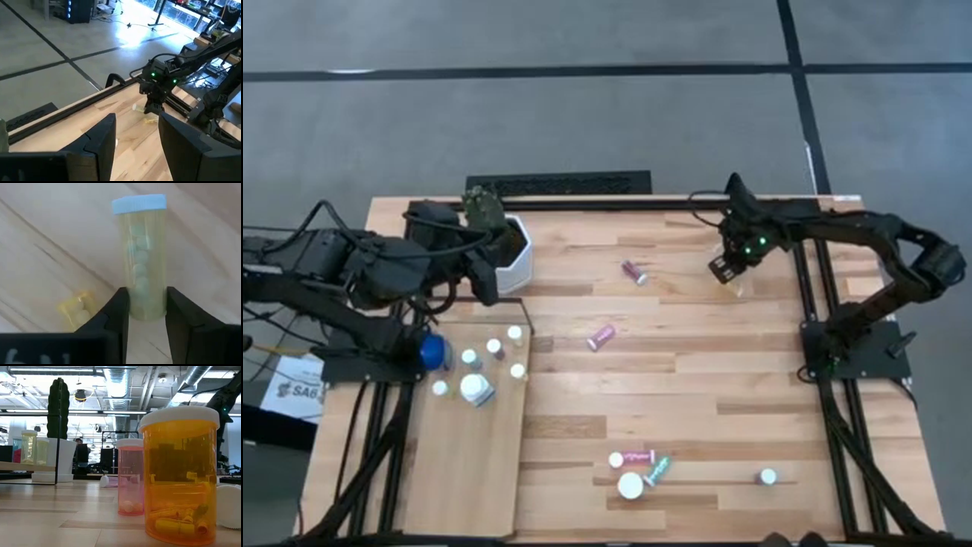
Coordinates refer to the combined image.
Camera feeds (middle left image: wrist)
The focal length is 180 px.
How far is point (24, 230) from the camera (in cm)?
12.3
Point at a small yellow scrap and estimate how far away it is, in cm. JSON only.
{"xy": [77, 306], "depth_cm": 12.7}
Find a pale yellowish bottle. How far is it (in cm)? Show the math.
Position in the image: (140, 255)
Opposite edges: (138, 195), (146, 320)
Apparent size = sqrt((146 - 138)^2 + (320 - 195)^2) = 125 px
Actual size: about 6.8 cm
Distance = focal length * actual size / apparent size = 180 * 6.8 / 125 = 9.8 cm
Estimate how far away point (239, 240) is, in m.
0.112
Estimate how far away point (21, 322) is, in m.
0.133
